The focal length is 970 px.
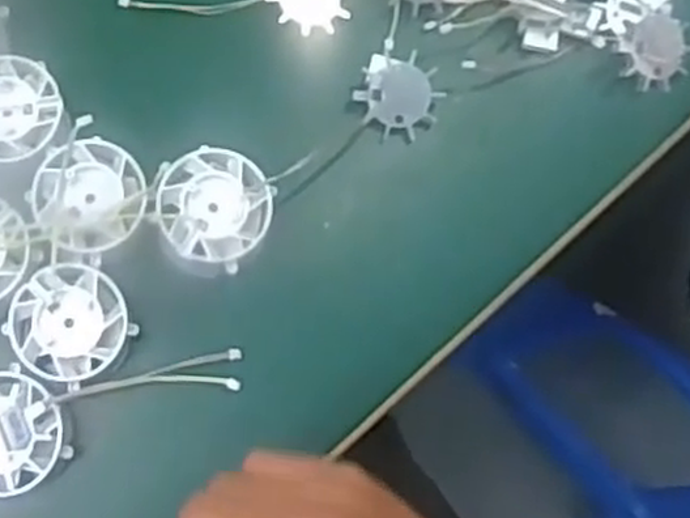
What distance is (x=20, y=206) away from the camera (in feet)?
1.301

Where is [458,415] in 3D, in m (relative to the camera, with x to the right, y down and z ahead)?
(0.109, 0.159, 1.046)

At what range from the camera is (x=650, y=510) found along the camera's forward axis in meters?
1.025

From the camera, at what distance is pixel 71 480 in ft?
1.465

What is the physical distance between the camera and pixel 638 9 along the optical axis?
1.585ft

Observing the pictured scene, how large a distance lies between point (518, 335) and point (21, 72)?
0.705 m

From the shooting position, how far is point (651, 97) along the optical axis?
1.593ft

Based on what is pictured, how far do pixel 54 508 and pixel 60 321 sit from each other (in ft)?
0.345

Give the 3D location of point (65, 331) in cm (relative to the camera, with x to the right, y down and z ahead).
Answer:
(-11.8, 3.1, 39.5)

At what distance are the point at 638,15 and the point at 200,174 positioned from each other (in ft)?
0.730

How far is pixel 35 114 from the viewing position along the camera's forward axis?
0.404 m

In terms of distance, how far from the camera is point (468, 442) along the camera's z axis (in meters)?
1.053

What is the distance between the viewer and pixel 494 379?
41.35 inches

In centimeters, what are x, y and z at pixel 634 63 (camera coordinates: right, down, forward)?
(13.0, -9.2, 47.9)

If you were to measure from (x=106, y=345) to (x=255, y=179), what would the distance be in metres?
0.095

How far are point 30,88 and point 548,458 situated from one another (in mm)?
792

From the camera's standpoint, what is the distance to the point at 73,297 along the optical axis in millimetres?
398
